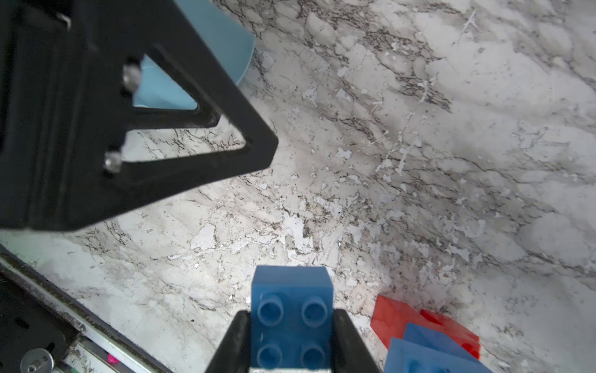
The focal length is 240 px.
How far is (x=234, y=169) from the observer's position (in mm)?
90

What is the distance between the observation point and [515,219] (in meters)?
0.27

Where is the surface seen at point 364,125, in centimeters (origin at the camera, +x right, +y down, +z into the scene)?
(7.1, -6.1, 26.1)

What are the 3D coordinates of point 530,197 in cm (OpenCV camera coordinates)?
(25.1, 1.2, 26.9)

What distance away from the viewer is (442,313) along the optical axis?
253mm

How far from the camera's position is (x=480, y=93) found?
0.898 feet

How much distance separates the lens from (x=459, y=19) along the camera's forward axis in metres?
0.28

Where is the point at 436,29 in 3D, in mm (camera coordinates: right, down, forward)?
(153, -163, 275)

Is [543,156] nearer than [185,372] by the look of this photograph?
No

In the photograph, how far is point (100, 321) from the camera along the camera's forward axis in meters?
0.23

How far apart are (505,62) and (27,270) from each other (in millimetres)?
552

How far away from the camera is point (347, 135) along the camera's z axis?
25.8 cm

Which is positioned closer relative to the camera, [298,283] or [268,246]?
[298,283]

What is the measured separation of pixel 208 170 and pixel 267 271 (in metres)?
0.04

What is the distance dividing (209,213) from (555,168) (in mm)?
378

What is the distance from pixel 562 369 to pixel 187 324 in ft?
1.29

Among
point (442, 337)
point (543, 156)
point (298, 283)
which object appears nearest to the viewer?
point (298, 283)

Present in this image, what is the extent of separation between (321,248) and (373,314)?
0.08 metres

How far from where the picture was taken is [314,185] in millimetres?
252

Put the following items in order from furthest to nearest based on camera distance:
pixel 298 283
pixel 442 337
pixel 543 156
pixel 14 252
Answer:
pixel 543 156 → pixel 14 252 → pixel 442 337 → pixel 298 283

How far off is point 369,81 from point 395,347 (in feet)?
0.76

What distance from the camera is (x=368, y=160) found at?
0.847 feet

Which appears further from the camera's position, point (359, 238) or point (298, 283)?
point (359, 238)
